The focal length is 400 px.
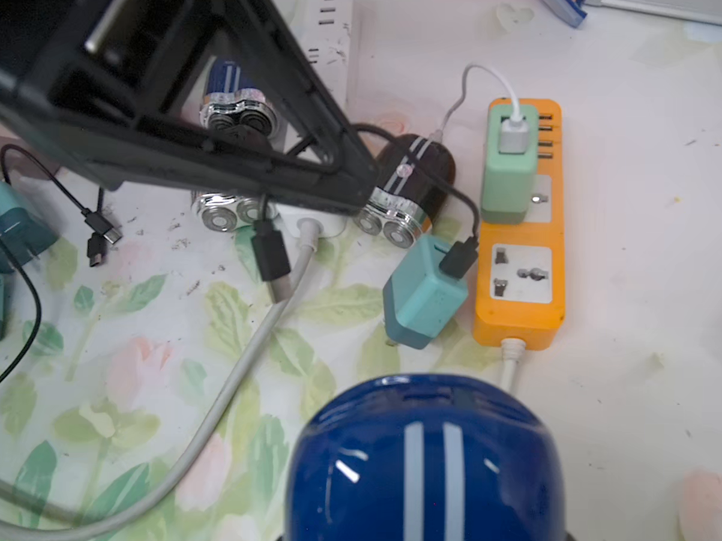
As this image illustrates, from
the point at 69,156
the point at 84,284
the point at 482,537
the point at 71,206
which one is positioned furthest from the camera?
the point at 71,206

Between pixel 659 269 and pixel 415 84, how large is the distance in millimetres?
223

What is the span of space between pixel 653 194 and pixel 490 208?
0.438 feet

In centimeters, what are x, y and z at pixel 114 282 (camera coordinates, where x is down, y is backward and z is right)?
(1.0, -29.8, -15.9)

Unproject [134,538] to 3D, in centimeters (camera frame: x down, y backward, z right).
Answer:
(13.3, -22.0, -11.8)

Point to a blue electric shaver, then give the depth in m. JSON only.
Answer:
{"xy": [422, 480], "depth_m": 0.060}

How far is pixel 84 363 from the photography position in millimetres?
274

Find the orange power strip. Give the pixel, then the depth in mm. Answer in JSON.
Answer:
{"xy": [518, 269], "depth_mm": 216}

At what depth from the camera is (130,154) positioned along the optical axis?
11.6 centimetres

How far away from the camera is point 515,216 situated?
223mm

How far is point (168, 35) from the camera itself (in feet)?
0.377

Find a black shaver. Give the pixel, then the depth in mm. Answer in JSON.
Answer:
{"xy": [413, 188], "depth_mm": 253}

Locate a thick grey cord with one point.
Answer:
(199, 441)

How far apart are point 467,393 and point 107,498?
244mm

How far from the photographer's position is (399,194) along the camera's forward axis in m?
0.251

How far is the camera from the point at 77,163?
0.416 feet

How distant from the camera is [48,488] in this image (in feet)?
0.791

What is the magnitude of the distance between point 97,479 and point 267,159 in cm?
21.4

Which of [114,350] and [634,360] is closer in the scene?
[634,360]

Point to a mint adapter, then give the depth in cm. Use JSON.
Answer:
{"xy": [509, 174], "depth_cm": 19.6}

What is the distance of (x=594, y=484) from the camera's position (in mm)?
185

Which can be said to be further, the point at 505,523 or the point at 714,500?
the point at 714,500
